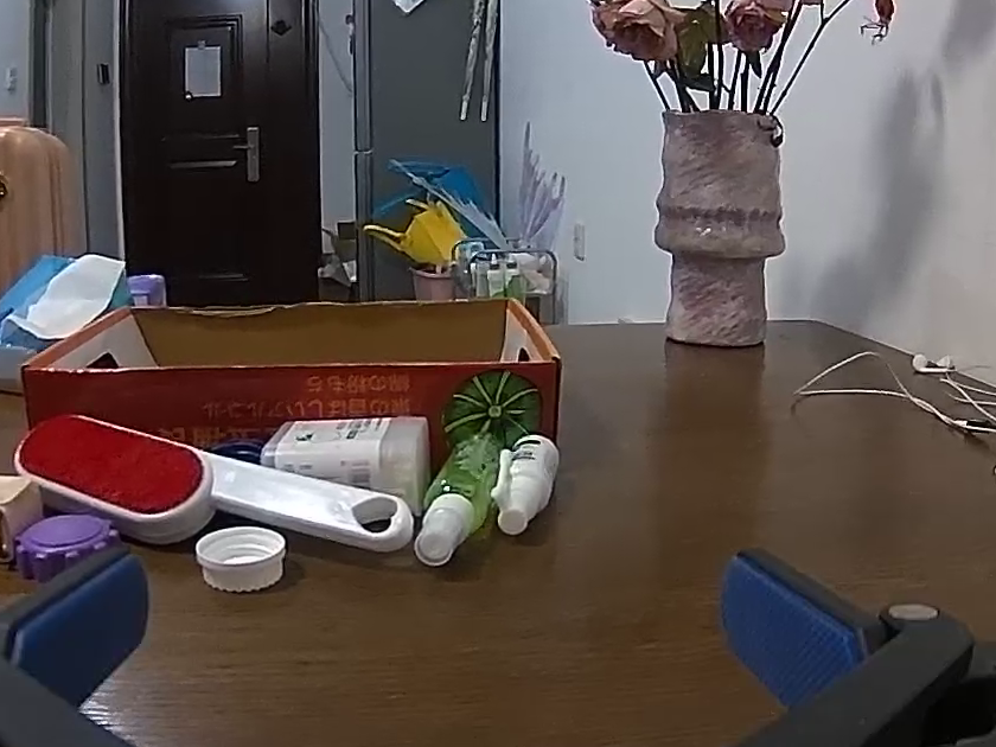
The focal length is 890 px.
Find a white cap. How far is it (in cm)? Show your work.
Location: (243, 556)
Edges: (196, 560), (285, 560)
Size in the image = 285 − 196 = 89 px
Real size ≈ 4.0 cm
Depth = focal length × real size ÷ size in the image = 890 × 4.0 ÷ 89 = 40.0 cm
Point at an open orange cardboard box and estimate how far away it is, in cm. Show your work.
Location: (294, 388)
Edges: (24, 396), (562, 379)
Size in the image = √((562 − 24)² + (396 − 379)²) = 538 px
Real size ≈ 32.6 cm
Depth = focal length × real size ÷ size in the image = 890 × 32.6 ÷ 538 = 53.9 cm
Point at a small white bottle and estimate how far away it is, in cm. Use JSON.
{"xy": [528, 483], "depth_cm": 44.5}
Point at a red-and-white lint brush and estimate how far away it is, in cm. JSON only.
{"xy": [199, 489], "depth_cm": 42.2}
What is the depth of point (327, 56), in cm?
489.1
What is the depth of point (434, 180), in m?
2.938
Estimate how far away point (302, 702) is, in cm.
29.7
